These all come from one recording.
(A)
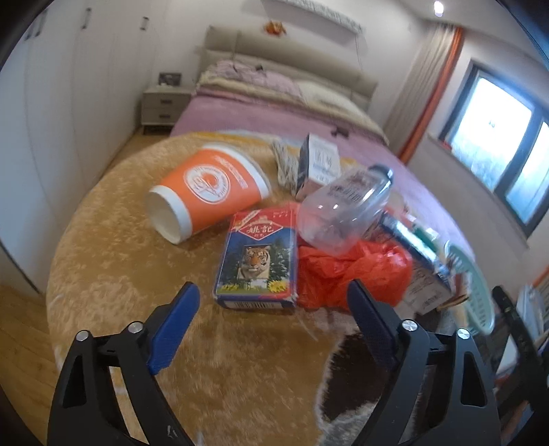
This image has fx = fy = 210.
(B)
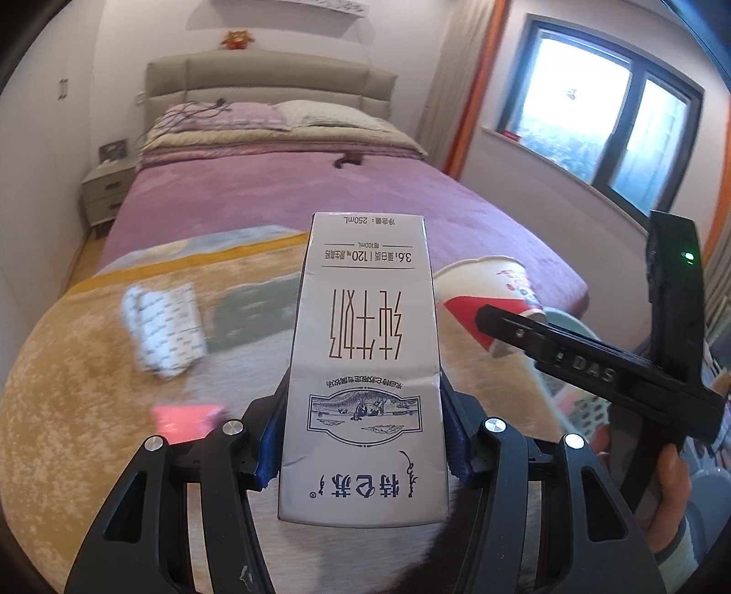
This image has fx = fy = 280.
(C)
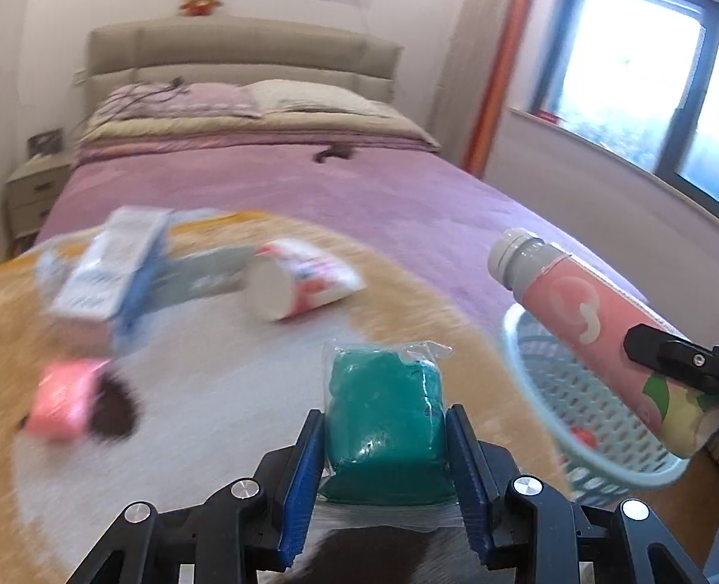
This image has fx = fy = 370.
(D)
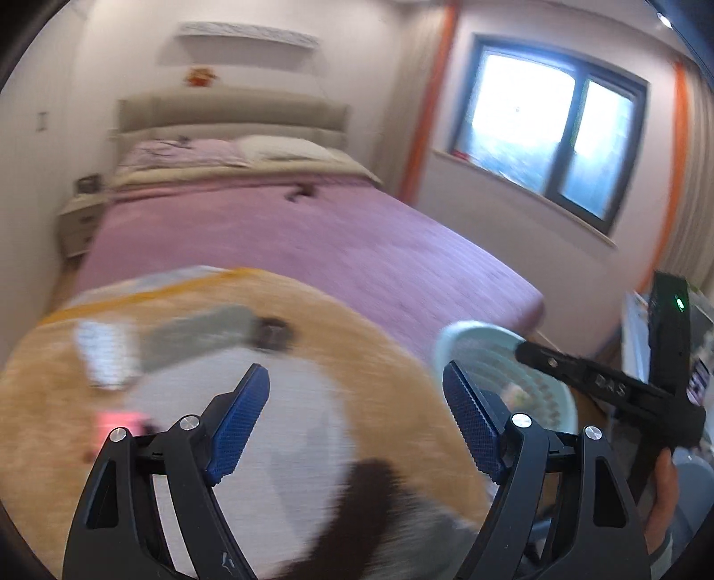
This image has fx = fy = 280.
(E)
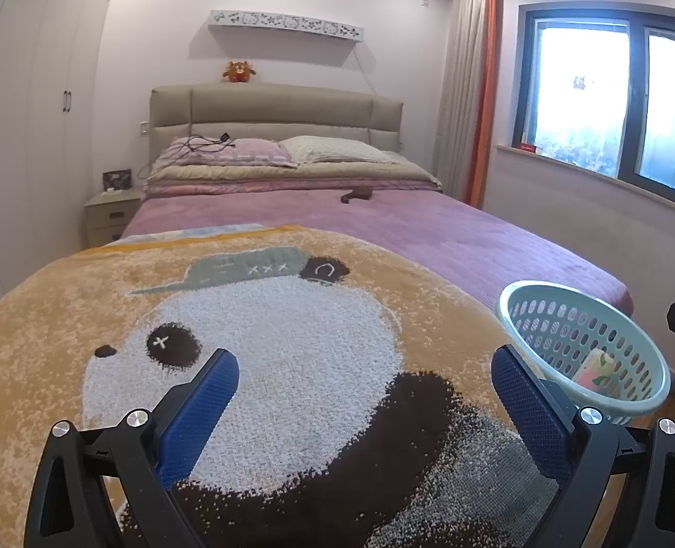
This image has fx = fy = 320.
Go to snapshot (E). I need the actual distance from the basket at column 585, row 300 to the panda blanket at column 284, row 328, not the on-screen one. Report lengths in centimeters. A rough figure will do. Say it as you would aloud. forty-four centimetres
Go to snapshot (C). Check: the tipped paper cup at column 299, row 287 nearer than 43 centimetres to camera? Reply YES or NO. YES
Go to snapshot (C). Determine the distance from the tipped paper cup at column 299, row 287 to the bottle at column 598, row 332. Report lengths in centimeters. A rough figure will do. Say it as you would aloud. nineteen centimetres
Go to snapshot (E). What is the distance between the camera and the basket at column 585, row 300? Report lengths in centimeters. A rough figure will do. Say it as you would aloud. thirty-seven centimetres
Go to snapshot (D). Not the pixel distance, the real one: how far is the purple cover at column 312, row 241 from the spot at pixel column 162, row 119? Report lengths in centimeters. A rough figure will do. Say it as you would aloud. one hundred fifty-one centimetres
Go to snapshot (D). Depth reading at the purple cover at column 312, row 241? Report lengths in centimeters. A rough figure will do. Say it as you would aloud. ninety-four centimetres
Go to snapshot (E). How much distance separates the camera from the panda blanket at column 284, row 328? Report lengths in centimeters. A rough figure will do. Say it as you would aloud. twenty-five centimetres
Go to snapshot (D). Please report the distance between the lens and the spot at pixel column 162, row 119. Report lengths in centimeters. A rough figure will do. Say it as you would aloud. one hundred seventeen centimetres
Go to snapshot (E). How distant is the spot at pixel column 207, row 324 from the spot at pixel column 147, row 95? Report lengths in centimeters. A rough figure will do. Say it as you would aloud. two hundred twenty-four centimetres
